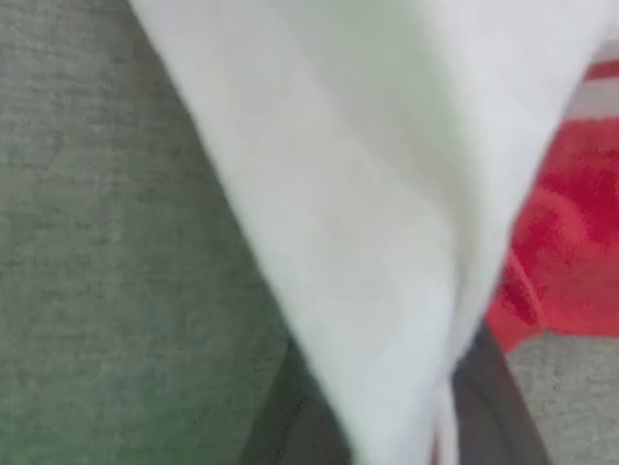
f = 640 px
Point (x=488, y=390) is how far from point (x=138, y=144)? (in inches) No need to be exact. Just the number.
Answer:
2
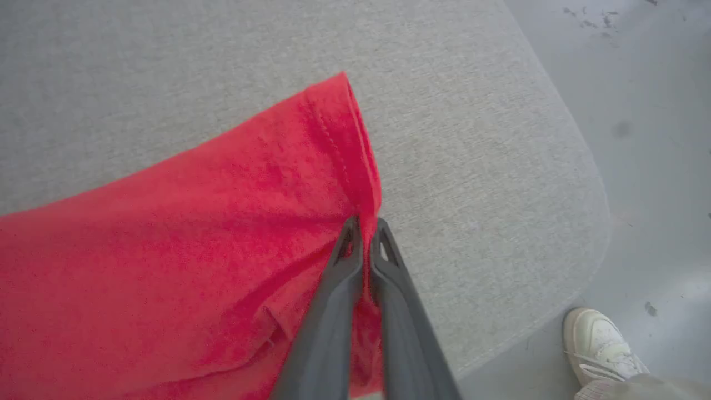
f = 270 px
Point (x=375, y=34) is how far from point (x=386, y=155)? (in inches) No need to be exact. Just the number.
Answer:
4
